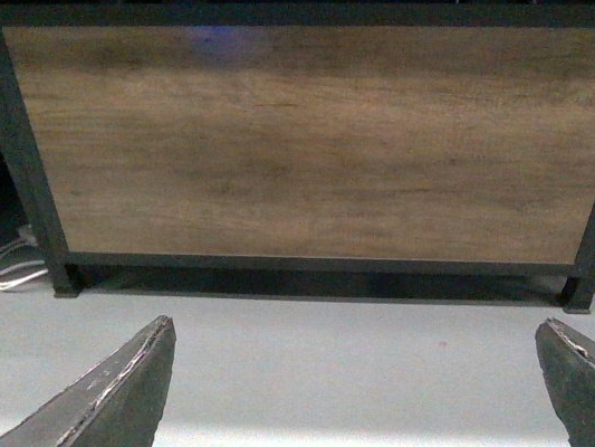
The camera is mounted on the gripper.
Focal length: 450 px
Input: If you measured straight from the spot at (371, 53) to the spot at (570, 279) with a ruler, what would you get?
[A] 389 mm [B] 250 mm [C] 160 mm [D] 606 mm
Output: D
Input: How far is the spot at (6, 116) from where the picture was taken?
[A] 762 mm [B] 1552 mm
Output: A
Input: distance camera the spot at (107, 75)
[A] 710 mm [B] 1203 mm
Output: A
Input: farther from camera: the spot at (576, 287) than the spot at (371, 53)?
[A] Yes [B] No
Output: A
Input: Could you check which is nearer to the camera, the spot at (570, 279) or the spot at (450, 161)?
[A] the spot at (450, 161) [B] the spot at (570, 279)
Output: A
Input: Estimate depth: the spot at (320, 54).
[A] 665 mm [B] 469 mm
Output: A
